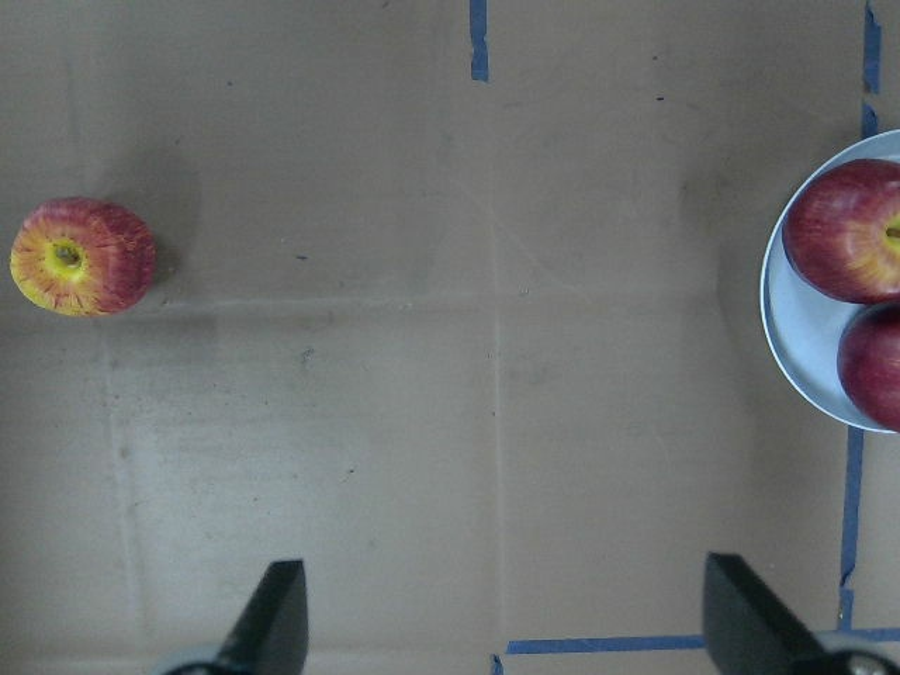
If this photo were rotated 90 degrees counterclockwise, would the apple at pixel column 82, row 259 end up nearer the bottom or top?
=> bottom
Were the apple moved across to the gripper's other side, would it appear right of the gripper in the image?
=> yes
